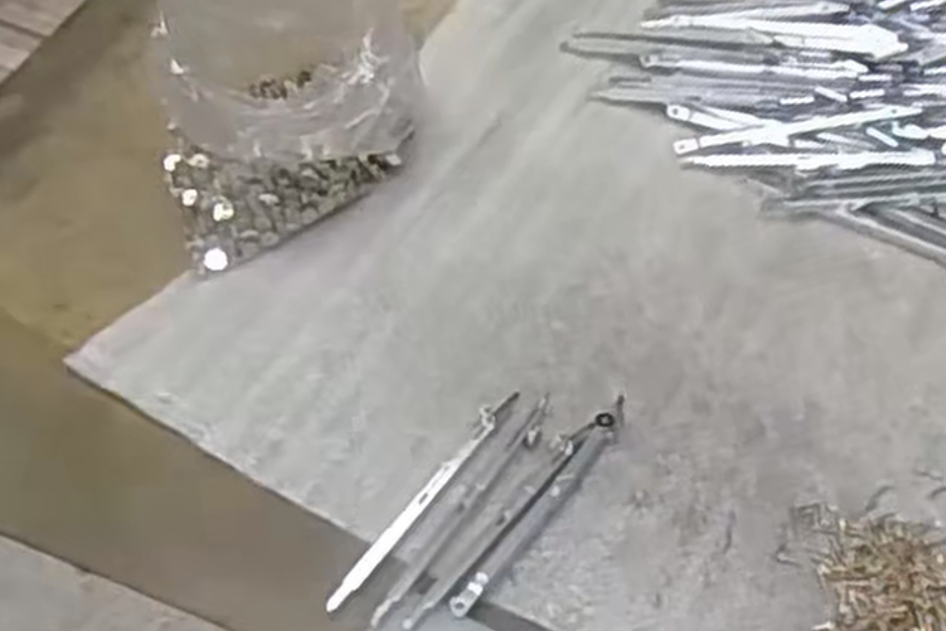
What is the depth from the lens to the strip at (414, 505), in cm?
36.3
